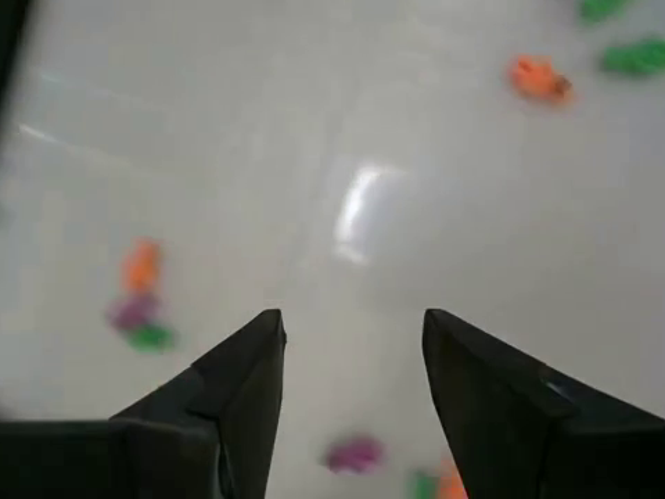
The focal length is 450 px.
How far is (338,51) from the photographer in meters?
0.272

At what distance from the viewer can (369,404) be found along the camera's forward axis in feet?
0.833

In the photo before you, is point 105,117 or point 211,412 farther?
point 105,117

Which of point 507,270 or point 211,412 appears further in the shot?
point 507,270

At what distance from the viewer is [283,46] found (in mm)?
278

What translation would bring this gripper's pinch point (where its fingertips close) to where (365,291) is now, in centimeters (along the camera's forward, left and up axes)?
(14.9, -1.3, -0.4)

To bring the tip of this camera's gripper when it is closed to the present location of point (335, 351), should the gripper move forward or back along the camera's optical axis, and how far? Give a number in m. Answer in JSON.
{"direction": "forward", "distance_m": 0.150}

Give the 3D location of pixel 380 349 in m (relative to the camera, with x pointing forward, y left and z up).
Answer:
(0.255, -0.027, -0.057)

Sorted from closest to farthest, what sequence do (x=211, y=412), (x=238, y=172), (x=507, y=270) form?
1. (x=211, y=412)
2. (x=507, y=270)
3. (x=238, y=172)

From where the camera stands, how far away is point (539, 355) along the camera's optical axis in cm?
24.0

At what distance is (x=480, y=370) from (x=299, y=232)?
0.650 feet

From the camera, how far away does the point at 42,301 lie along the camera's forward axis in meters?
0.297

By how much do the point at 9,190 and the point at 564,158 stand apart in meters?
0.361

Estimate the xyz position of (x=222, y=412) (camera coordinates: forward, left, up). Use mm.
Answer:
(61, 15, -23)

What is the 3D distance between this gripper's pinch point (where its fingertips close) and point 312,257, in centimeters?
15.8

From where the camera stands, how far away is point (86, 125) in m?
0.300

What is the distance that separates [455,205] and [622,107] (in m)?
0.099

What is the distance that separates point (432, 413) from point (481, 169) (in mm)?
137

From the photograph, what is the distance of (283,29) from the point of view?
0.915 ft

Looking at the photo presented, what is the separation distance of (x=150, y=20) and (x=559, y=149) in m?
0.269

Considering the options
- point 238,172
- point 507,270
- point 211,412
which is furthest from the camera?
point 238,172

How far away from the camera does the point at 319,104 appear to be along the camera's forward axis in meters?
0.272

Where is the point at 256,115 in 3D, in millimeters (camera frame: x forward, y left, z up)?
(279, 47, 83)

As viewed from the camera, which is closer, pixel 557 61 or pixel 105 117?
pixel 557 61

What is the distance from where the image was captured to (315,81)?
0.273 meters

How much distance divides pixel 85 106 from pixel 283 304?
196mm

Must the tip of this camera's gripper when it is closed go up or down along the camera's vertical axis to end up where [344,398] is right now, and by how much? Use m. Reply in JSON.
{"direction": "down", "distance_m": 0.065}
